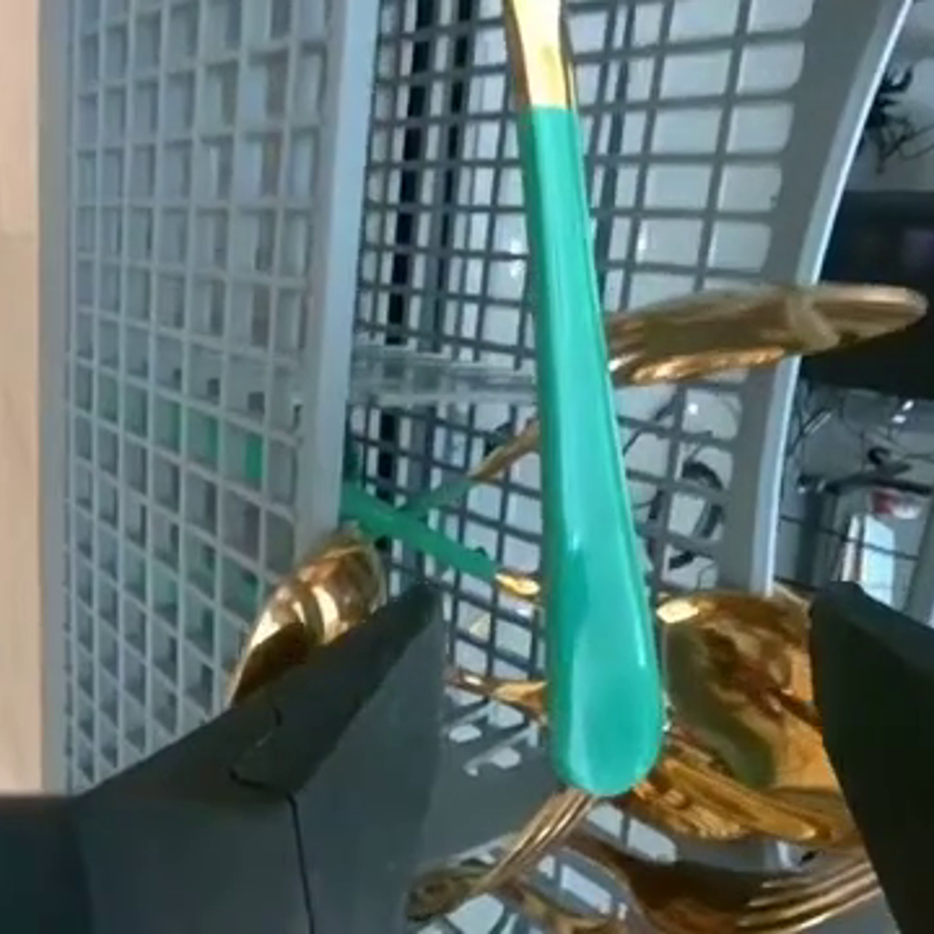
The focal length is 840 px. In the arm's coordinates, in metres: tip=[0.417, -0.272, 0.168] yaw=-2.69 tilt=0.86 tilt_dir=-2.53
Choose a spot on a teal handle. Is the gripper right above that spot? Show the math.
Teal handle: at (603, 652)
Going straight down, the gripper lands at: (99, 440)
Gap right in the picture ≈ -0.012 m, ignoring height (the point only appears right of the landing spot because of the viewpoint)
Gap up in the picture ≈ 0.000 m
Picture right, in the arm's axes = (cos(yaw), sin(yaw)) = (cos(-2.69), sin(-2.69)) = (-0.900, -0.436)
Picture up, in the arm's axes = (-sin(yaw), cos(yaw)) = (0.436, -0.900)
Move = gap right * picture right + gap up * picture up = -0.012 * (-0.900, -0.436) + 0.000 * (0.436, -0.900) = (0.011, 0.005) m
Target = tip + move = (0.417, -0.272) + (0.011, 0.005) = (0.428, -0.267) m
Distance to move = sqrt(0.011^2 + 0.005^2) = 0.012 m
Lined up (within 0.02 m)? 0.012 < 0.02, so yes
